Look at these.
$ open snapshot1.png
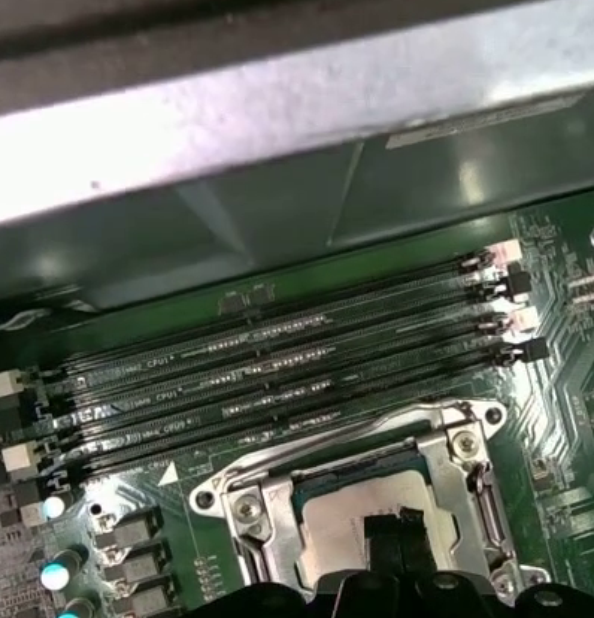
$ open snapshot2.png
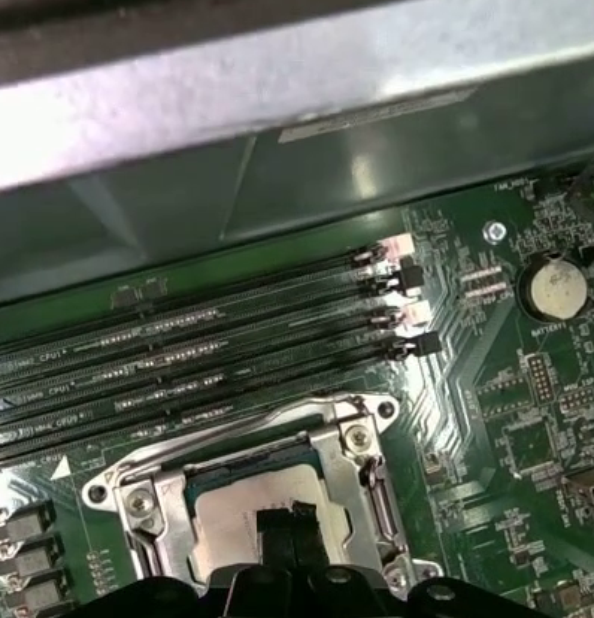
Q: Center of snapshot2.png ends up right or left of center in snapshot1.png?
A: Right
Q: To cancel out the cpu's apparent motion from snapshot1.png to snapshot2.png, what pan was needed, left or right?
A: Left
